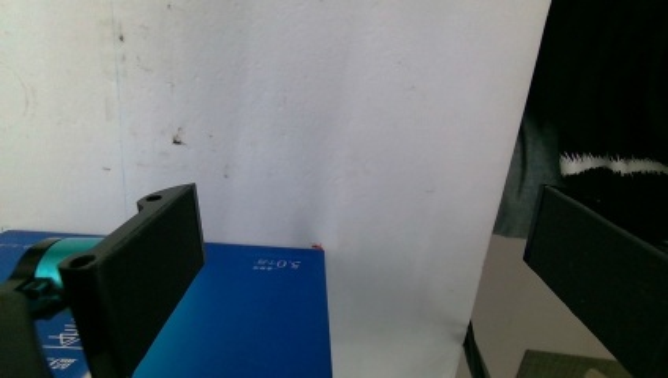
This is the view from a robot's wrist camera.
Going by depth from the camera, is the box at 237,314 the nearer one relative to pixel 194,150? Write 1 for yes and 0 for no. 1
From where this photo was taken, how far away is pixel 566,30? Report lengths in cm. 31.9 cm
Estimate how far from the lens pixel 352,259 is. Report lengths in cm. 29.0 cm
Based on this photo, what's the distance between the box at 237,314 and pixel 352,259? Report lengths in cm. 11.9 cm
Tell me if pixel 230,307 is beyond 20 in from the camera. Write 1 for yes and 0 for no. 0
